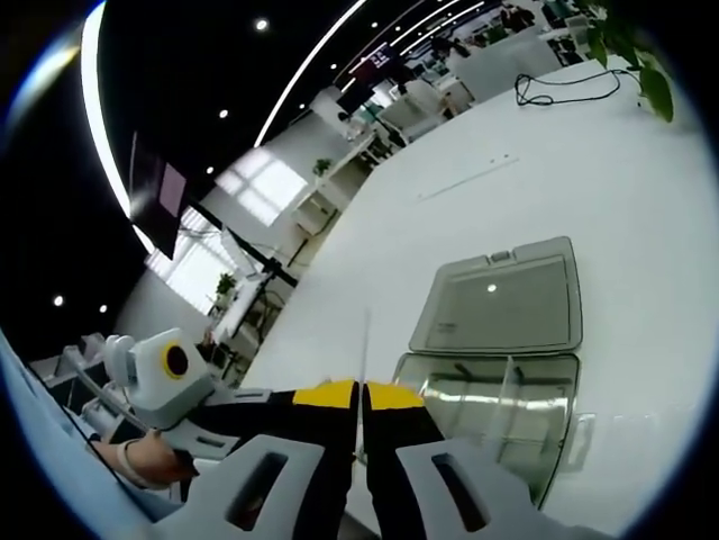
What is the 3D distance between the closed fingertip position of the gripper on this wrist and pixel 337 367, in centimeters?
24.7

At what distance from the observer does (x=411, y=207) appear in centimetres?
52.7

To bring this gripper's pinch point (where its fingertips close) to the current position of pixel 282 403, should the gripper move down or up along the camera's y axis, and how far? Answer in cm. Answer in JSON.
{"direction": "down", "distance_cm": 3.2}

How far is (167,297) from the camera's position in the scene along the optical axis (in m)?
3.447

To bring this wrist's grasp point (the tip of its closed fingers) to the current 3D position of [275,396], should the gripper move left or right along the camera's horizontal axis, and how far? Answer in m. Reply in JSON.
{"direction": "left", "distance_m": 0.070}

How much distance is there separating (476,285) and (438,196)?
0.994ft

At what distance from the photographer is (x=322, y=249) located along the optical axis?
2.855ft

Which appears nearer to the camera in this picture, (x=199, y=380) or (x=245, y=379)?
(x=199, y=380)

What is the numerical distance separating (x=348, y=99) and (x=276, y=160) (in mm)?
2610

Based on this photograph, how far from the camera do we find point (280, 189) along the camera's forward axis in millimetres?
4829

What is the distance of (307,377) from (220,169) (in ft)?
17.628

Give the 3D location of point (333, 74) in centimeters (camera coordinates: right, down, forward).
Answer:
(-63.1, -463.9, 403.7)

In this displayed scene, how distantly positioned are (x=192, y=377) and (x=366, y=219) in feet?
2.106

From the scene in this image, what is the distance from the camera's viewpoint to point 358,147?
10.759 ft

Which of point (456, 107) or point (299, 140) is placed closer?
point (456, 107)

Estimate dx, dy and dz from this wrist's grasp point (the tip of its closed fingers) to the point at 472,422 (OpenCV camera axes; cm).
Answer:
(9.2, 6.5, 3.3)

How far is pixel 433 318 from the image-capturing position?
24.1 centimetres

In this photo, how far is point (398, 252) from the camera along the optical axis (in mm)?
446

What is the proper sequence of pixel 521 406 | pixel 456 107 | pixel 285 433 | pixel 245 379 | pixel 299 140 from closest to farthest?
pixel 285 433 → pixel 521 406 → pixel 245 379 → pixel 456 107 → pixel 299 140

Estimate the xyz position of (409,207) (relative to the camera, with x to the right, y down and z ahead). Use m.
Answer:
(0.116, -0.159, 0.539)

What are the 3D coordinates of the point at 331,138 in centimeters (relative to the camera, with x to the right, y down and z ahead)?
(-74.4, -357.0, 549.0)

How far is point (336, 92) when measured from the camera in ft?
14.668

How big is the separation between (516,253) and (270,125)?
5908mm

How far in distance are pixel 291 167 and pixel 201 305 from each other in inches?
142.23

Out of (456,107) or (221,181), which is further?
(221,181)

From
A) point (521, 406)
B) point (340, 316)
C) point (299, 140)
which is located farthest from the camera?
point (299, 140)

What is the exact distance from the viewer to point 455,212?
383mm
